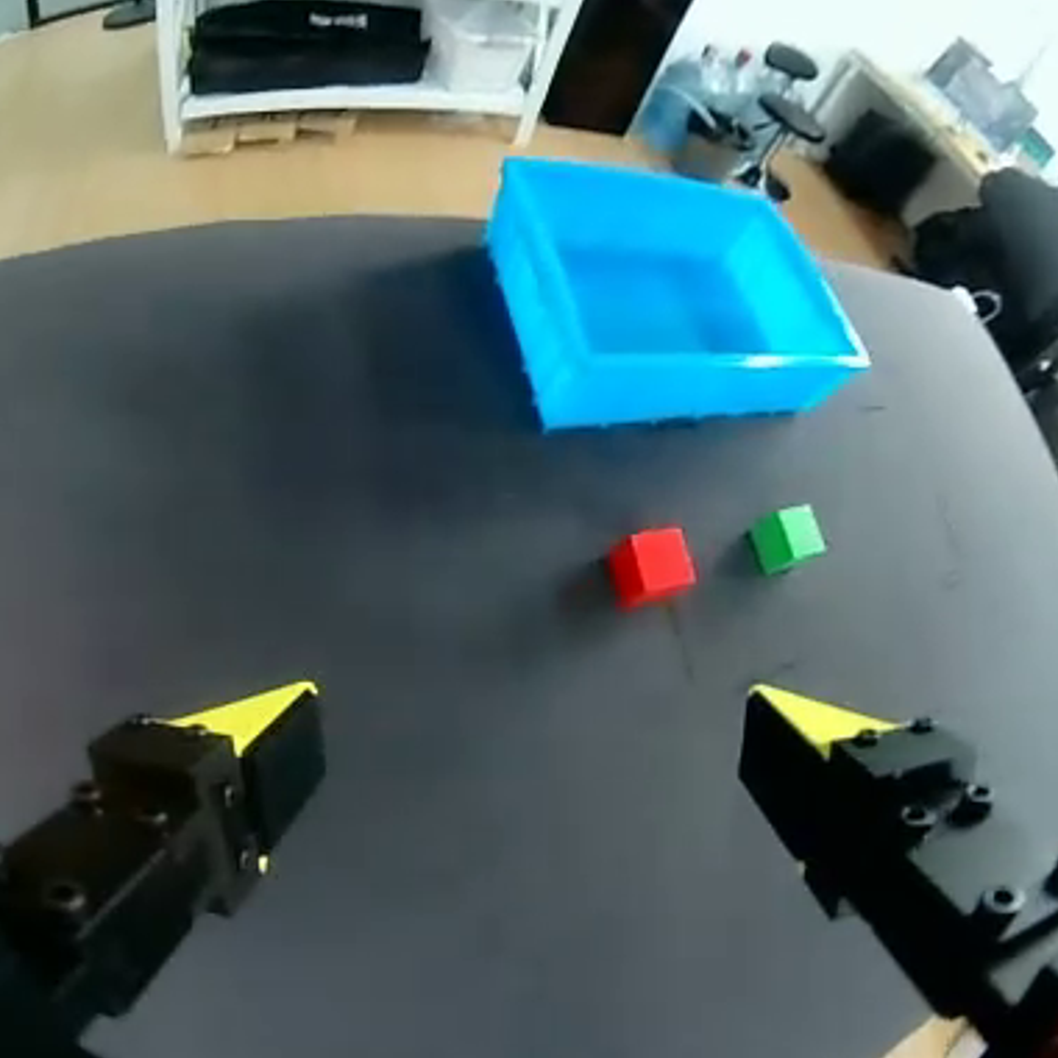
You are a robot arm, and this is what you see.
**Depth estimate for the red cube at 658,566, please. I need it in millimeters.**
Roughly 279 millimeters.

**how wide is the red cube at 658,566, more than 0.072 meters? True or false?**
false

